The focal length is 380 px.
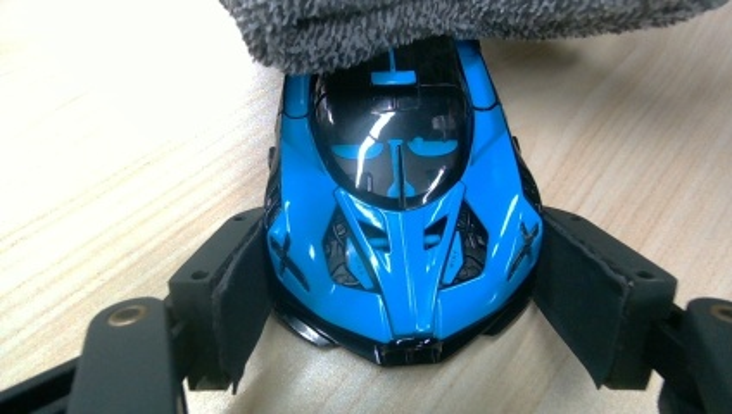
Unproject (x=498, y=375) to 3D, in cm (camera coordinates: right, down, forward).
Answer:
(3.3, 4.2, 9.4)

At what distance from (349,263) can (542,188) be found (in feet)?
0.25

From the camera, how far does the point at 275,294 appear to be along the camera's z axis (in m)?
0.08

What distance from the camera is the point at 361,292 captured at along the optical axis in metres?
0.08

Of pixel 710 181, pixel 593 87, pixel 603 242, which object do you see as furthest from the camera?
pixel 593 87

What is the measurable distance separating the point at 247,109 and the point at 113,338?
102 mm

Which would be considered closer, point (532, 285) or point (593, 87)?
point (532, 285)

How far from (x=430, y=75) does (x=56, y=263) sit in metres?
0.12

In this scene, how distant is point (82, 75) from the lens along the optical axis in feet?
0.48

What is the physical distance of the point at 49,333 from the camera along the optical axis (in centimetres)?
9.8

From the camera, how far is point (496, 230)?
7.9 centimetres

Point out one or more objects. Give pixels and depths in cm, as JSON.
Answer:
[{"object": "blue toy car", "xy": [401, 202], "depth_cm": 8.2}]

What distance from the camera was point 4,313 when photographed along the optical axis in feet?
0.33

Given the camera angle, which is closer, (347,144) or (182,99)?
(347,144)

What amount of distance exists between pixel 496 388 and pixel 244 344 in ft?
0.20

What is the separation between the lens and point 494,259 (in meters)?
0.08

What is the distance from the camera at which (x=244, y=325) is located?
0.233 feet

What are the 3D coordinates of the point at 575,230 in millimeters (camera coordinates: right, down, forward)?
(43, 5, 77)
